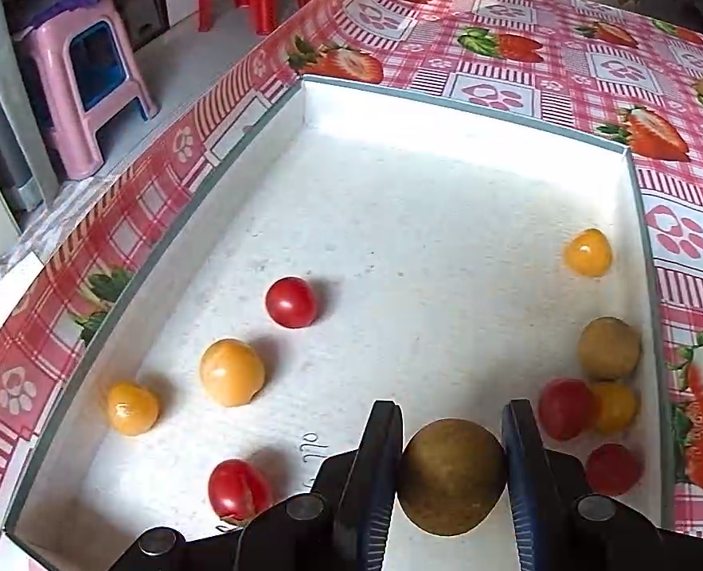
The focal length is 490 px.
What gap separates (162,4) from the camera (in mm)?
1690

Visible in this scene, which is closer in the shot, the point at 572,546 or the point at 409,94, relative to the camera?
the point at 572,546

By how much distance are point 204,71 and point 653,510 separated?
1.80m

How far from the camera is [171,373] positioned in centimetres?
19.5

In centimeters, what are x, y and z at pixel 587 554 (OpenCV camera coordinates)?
(3.5, 4.3, 6.3)

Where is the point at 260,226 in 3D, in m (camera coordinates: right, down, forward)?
(-0.047, -0.030, 0.249)

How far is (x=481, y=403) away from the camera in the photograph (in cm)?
18.3

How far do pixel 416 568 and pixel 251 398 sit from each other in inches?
3.39

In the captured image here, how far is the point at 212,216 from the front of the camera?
235 millimetres

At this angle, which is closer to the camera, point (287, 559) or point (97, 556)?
point (287, 559)

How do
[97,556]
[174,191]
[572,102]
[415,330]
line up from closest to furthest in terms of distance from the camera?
[97,556] → [415,330] → [174,191] → [572,102]

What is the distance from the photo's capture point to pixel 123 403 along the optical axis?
166mm

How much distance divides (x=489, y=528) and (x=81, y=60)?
1448 mm

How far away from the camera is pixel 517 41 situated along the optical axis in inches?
17.02

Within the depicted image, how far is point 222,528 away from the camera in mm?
154

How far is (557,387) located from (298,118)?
22.7 centimetres

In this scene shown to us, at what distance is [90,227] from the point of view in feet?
0.62

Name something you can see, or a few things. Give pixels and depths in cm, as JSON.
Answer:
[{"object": "brown-green fruit", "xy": [451, 487], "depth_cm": 9.5}, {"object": "white tray", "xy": [447, 118], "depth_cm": 27.7}]
